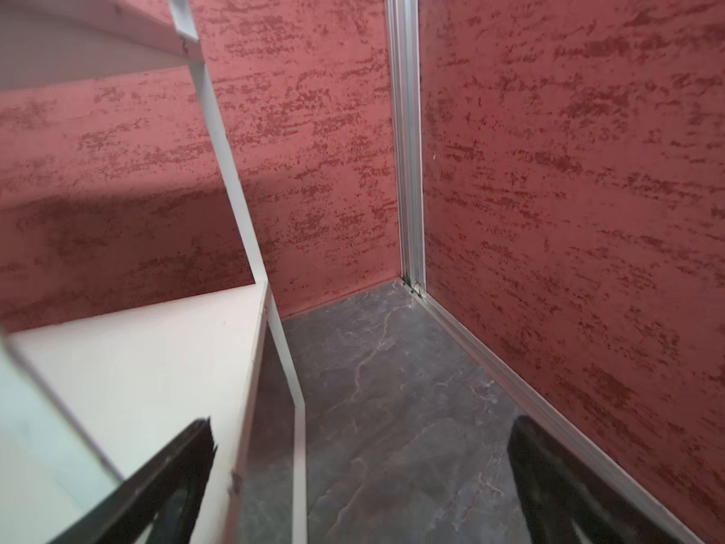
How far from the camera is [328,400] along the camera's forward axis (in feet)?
1.19

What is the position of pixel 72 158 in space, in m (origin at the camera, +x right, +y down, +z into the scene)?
(-0.329, -0.120, 0.337)

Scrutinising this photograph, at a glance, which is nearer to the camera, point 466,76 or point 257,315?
point 257,315

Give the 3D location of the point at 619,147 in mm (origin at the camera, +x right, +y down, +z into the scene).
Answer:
(196, -89, 236)

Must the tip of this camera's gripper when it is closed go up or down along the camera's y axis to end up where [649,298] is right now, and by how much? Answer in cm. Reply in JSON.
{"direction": "up", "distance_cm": 2.8}

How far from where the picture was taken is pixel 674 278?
0.753 feet

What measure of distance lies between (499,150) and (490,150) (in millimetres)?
14

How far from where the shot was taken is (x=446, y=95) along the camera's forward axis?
0.39m

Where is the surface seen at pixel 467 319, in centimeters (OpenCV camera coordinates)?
(16.7, 7.1, 49.6)

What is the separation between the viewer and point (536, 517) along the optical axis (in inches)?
3.22

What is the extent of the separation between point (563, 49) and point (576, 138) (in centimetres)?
6.8

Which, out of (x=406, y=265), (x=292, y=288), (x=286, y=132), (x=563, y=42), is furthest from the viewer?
(x=406, y=265)

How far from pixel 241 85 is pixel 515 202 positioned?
354 mm

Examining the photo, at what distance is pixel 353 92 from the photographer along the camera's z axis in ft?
1.43

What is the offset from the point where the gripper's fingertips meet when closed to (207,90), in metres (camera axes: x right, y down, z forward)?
(-0.102, -0.163, 0.106)

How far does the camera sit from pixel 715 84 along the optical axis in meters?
0.18

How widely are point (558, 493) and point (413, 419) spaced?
0.913 feet

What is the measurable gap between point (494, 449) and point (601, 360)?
0.13 m

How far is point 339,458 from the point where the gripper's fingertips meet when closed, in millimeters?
248

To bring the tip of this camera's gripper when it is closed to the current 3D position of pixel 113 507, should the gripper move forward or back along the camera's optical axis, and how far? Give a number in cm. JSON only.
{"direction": "back", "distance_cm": 3.3}

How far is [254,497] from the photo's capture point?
0.941ft

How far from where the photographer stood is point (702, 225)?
0.21m

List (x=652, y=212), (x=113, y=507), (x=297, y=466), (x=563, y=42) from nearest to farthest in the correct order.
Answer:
(x=113, y=507) < (x=652, y=212) < (x=563, y=42) < (x=297, y=466)

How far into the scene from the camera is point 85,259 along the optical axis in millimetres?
382

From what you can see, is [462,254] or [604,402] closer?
[604,402]

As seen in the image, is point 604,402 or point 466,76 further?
point 466,76

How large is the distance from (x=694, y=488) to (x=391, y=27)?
1.817ft
